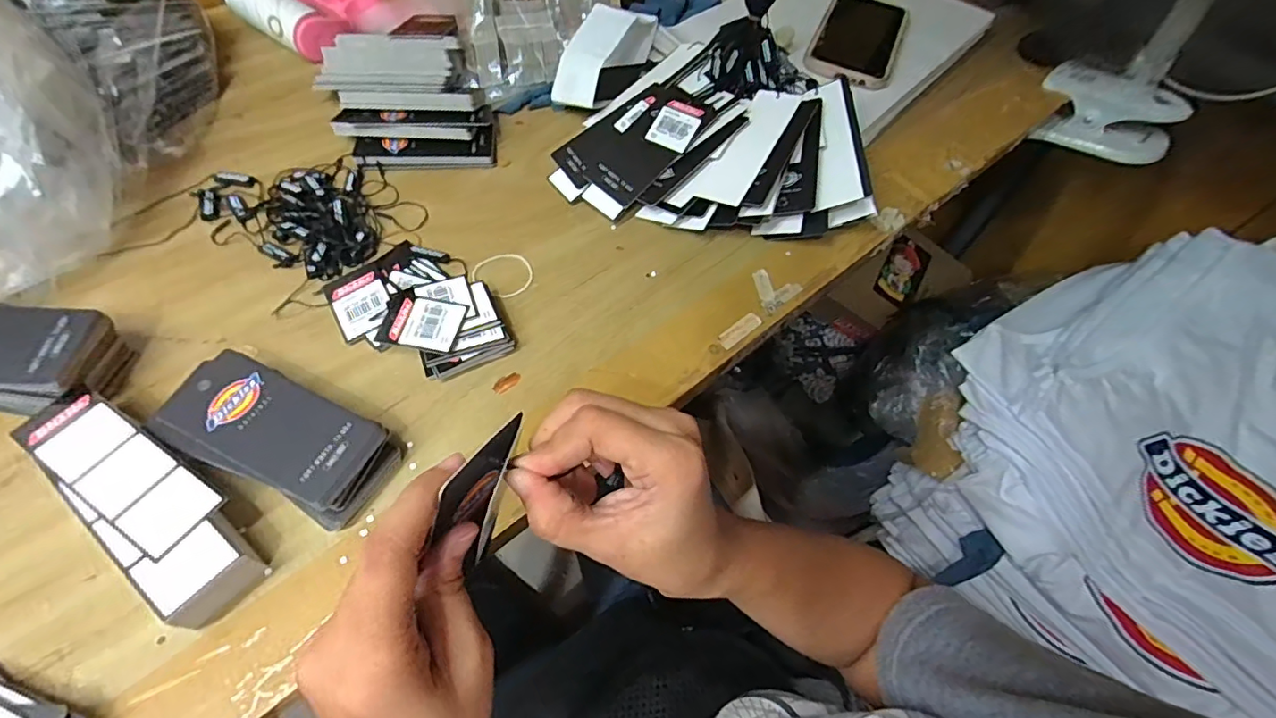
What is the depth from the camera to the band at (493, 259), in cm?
39.0
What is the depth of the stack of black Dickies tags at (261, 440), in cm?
30.1
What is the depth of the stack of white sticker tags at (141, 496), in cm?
28.0
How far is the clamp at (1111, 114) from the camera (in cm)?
57.2
